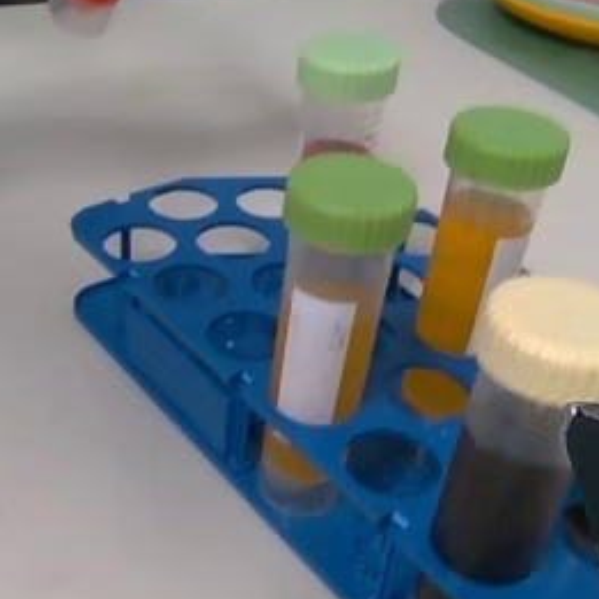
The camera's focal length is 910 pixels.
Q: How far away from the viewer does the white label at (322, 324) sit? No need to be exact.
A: 25 cm
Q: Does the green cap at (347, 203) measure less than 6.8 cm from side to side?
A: yes
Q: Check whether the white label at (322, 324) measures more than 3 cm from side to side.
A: no
